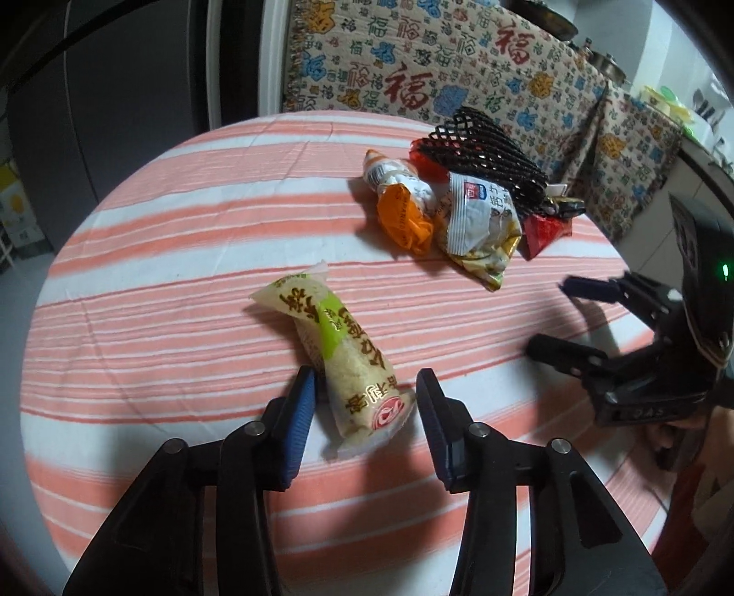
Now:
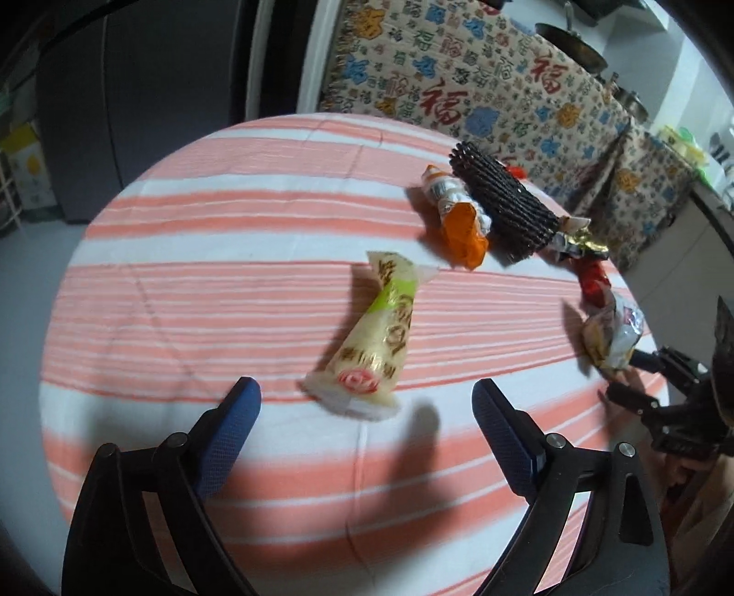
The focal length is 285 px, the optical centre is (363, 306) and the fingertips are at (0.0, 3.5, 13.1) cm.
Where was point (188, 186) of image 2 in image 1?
[133, 213]
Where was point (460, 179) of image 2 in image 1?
[404, 161]
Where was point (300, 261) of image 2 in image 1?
[223, 274]
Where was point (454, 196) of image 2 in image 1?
[393, 179]
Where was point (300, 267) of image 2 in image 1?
[223, 281]
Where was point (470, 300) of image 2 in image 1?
[416, 294]
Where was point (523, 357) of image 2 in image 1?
[479, 354]
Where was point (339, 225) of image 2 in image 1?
[267, 230]
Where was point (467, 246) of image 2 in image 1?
[405, 232]
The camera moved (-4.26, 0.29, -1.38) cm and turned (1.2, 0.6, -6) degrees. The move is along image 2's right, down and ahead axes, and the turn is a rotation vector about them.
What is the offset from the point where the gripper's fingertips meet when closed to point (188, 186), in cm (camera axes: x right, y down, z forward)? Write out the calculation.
Match in image 1: (133, 213)
Lens distortion: too large to triangulate
Estimated depth ≈ 18.0 cm
Right of the camera ≈ -13.9 cm
Down from the camera ≈ -9.5 cm
Offset = (right, down, depth) - fingertips = (-13.9, -9.5, 18.0) - (0.0, 3.5, 13.1) = (-13.9, -13.0, 4.9) cm
Between the fingers? no
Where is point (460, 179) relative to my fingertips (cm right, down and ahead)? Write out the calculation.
Match in image 1: (404, 161)
Lens distortion: too large to triangulate
Estimated depth ≈ 21.0 cm
Right of the camera ≈ 8.1 cm
Down from the camera ≈ -10.6 cm
Offset = (right, down, depth) - fingertips = (8.1, -10.6, 21.0) - (0.0, 3.5, 13.1) = (8.1, -14.1, 7.9) cm
Between the fingers? no
